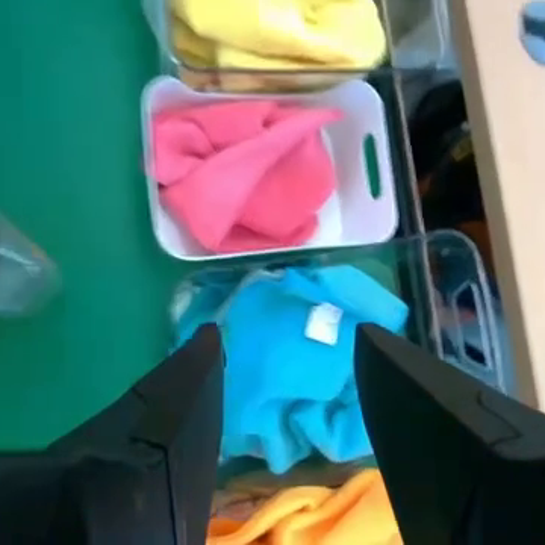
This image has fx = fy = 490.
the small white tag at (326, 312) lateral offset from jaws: 0.05 metres right
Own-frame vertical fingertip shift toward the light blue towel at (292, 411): down
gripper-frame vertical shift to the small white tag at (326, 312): 0.09 metres down
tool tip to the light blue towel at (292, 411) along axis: 0.19 metres
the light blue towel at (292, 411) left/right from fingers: 0.03 metres right
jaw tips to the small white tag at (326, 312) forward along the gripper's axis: 0.22 metres
